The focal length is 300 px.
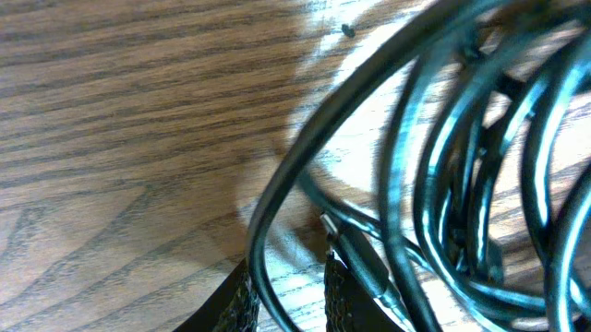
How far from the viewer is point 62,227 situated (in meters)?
0.09

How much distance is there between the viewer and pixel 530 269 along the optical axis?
0.11 meters

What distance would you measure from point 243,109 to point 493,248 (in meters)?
0.10

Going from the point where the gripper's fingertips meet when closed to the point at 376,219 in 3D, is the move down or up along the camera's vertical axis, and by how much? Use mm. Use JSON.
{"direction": "up", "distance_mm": 17}

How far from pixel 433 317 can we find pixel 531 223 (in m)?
0.05

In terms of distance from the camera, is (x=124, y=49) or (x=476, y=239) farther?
(x=476, y=239)

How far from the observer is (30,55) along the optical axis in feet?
0.22

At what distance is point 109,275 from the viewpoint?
0.09m

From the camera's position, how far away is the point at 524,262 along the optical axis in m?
0.11

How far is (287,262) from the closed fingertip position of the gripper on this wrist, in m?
0.004

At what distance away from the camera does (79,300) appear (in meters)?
0.10

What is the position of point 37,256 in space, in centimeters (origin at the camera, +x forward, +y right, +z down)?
(8.8, -7.7, 2.7)

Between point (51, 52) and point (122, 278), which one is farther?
point (122, 278)

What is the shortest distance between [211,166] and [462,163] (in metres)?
0.07

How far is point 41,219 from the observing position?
0.08 meters

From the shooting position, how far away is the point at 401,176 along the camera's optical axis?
87mm

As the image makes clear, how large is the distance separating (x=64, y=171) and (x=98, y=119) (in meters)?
0.02

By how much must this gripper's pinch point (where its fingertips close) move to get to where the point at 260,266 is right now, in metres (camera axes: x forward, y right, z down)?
(0.001, -0.011, -0.001)

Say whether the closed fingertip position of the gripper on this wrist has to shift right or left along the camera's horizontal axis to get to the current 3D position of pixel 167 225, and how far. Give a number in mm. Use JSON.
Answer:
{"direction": "left", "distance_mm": 37}

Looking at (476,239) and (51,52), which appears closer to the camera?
(51,52)

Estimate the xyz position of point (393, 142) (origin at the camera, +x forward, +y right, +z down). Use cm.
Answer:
(8.3, 2.7, -0.7)

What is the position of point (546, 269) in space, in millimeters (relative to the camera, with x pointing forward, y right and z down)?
(102, 85, 35)

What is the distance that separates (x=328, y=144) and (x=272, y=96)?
0.02 metres

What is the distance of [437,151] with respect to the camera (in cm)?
8.3
